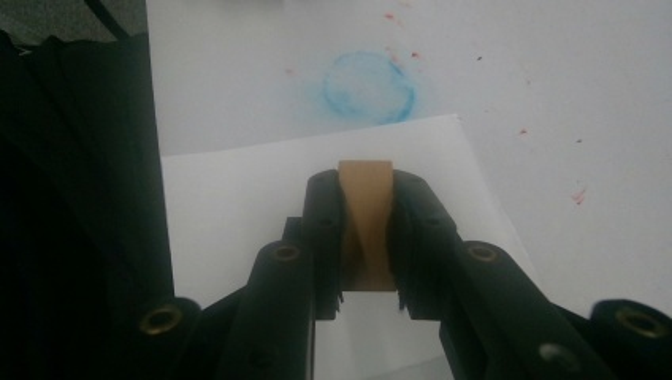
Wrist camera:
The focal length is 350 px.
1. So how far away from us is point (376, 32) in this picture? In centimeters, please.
19 centimeters
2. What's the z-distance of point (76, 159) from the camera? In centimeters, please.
18 centimeters
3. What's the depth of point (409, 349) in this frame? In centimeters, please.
14 centimeters
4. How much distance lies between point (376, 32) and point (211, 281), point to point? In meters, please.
0.16 meters
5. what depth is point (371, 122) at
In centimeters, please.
17 centimeters
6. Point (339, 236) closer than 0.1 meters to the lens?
yes
